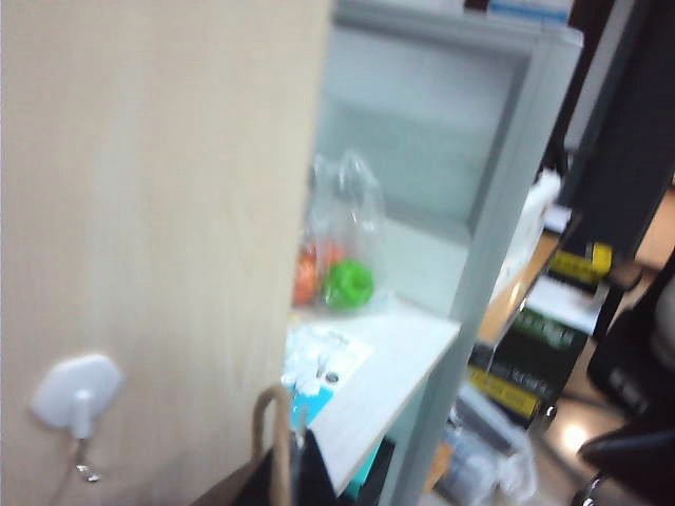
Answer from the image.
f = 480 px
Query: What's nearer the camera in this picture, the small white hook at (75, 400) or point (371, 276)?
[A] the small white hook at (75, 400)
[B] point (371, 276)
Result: A
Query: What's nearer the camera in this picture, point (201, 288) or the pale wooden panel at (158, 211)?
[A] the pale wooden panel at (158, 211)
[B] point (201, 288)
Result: A
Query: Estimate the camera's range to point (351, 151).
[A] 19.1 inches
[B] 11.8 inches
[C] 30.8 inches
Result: C
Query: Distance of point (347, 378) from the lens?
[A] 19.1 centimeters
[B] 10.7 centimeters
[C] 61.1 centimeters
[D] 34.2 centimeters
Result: C
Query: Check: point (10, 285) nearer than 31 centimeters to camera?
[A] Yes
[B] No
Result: A
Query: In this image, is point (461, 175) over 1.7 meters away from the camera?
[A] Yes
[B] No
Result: B
